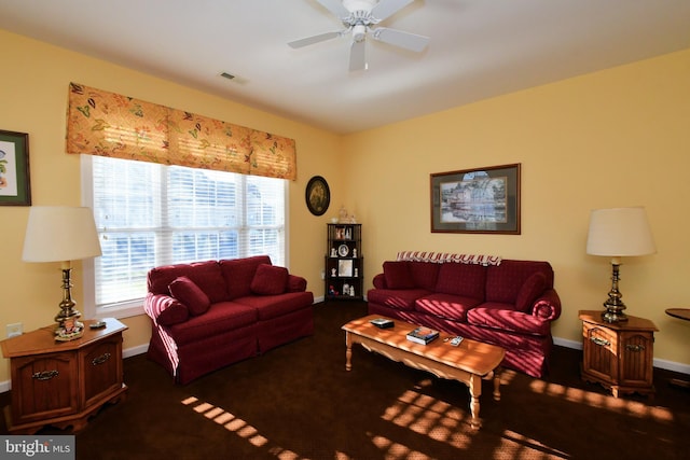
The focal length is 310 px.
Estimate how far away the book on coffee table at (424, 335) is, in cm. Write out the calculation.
Opposite edges: (408, 332), (434, 339)
Real size ≈ 23.0 cm
Size in the image = √((434 − 408)² + (339 − 332)²) = 27 px
Depth = focal length × real size ÷ size in the image = 310 × 23.0 ÷ 27 = 264.1 cm
